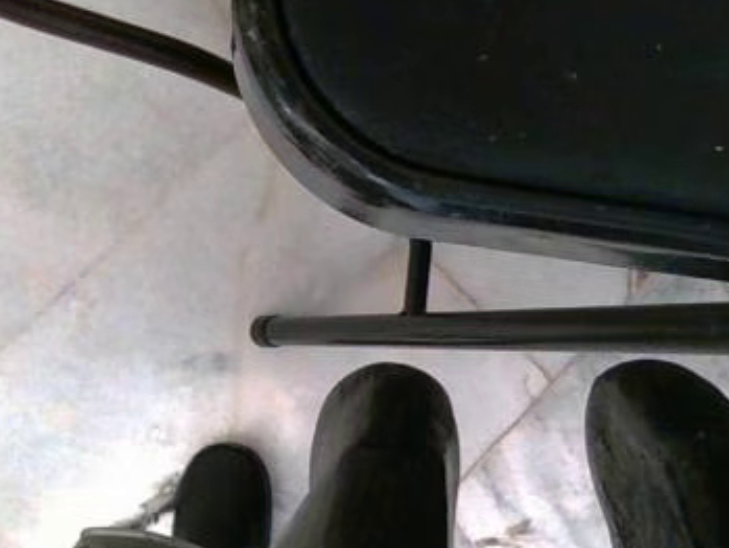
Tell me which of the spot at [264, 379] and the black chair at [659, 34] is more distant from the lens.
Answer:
The spot at [264, 379]
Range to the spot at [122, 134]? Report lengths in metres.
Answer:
0.659 m
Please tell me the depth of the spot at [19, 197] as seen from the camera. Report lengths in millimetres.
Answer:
652 mm
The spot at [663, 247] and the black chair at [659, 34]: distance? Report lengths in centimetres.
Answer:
7.3 cm
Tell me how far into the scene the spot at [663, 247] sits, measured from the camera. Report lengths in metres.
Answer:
0.288 m
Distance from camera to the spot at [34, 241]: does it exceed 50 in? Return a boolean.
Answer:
False
